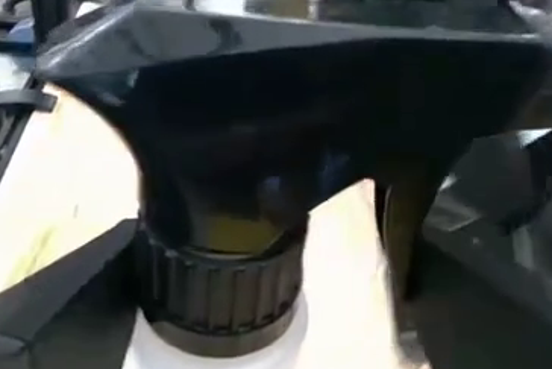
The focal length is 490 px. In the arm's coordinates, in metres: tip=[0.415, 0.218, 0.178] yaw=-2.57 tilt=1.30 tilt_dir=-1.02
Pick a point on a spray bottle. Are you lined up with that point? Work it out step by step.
Spray bottle: pixel (219, 281)
Where the gripper would land if it went straight down: below the image
Gap right in the image ≈ -0.014 m
Gap up in the image ≈ -0.022 m, after correcting for the viewing angle (in raw pixels, the point is above the landing spot)
Image right, in the arm's axes = (cos(yaw), sin(yaw)) = (cos(-2.57), sin(-2.57)) = (-0.841, -0.541)
Image up, in the arm's axes = (-sin(yaw), cos(yaw)) = (0.541, -0.841)
Move = gap right × image right + gap up × image up = -0.014 × (-0.841, -0.541) + (-0.022) × (0.541, -0.841) = (0.000, 0.026) m
Goal = tip + move = (0.415, 0.218) + (0.000, 0.026) = (0.415, 0.244) m
Length of the move = √(0.000² + 0.026²) = 0.026 m
Lined up (within 0.02 m)? 0.026 ≥ 0.02, so no
